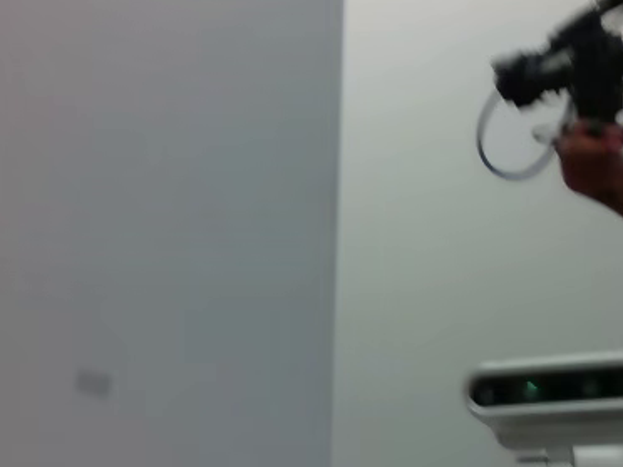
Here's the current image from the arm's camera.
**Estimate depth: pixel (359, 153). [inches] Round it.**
Around 80 inches.

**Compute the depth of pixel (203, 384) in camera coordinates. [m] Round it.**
The depth is 0.87 meters.

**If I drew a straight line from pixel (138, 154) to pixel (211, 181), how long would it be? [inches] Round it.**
They're about 3 inches apart.

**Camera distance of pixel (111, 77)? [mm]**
Looks like 905 millimeters.

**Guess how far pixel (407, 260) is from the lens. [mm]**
Depth: 1988 millimeters.

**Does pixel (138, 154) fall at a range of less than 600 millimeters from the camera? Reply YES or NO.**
NO

